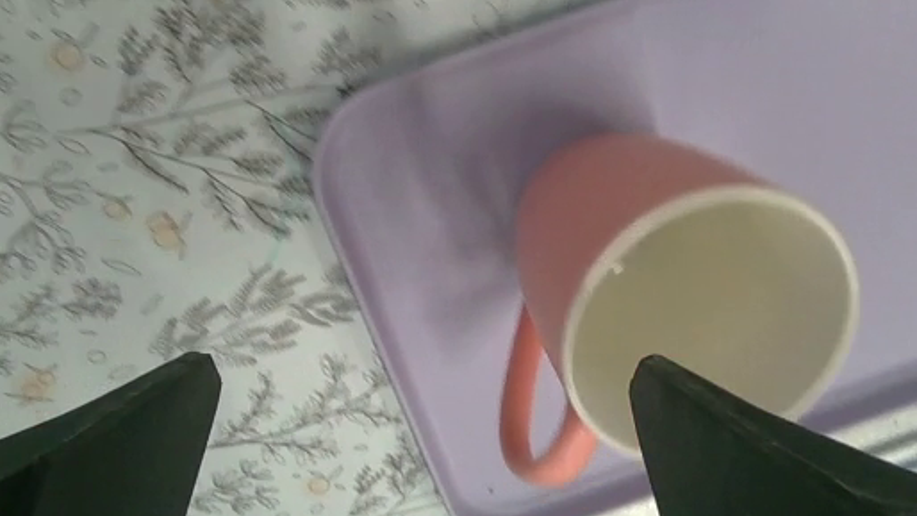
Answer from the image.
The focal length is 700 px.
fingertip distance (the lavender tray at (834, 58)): 0.215 m
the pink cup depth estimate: 0.263 m
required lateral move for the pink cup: right
